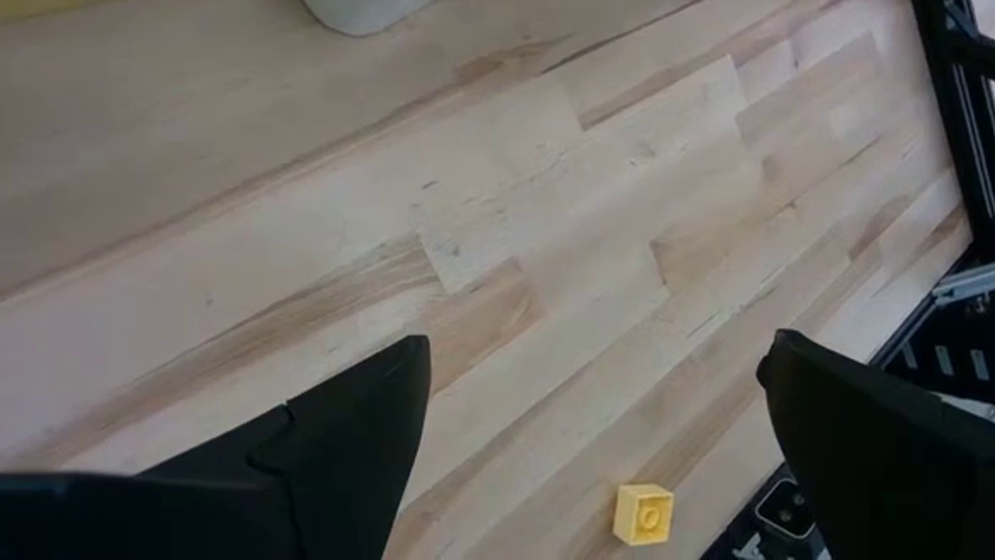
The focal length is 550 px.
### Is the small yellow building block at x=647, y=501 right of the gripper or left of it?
Right, I think.

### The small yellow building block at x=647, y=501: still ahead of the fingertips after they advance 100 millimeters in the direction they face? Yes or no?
yes

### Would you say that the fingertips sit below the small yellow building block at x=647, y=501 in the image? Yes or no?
No.

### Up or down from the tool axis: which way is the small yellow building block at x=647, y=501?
It's down.

